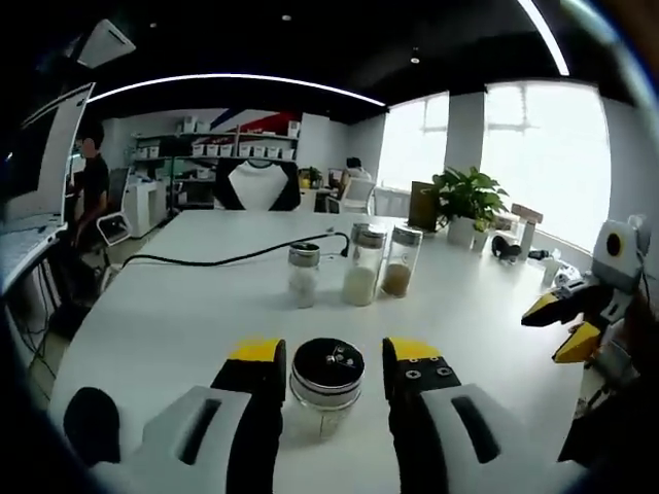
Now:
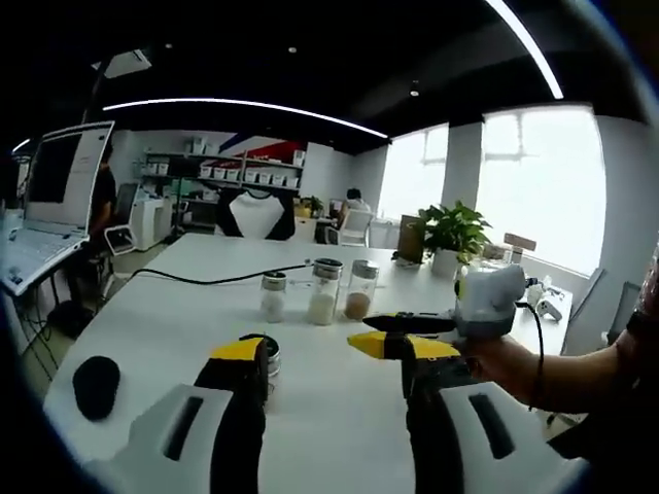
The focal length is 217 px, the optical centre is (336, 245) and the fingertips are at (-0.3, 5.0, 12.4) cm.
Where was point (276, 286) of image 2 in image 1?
[308, 261]
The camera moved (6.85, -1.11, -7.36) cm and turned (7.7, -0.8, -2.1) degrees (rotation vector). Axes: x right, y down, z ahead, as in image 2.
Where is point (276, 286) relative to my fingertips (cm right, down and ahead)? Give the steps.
Same point in image 1: (308, 261)
Lens distortion: too large to triangulate
Depth ≈ 36.8 cm
Right of the camera ≈ -10.6 cm
Down from the camera ≈ 7.2 cm
From the fingertips = (right, down, depth) - fingertips = (-10.6, 7.2, 36.8) - (-0.3, 5.0, 12.4) = (-10.3, 2.2, 24.4) cm
If I closed now, would that point be between the fingertips? no
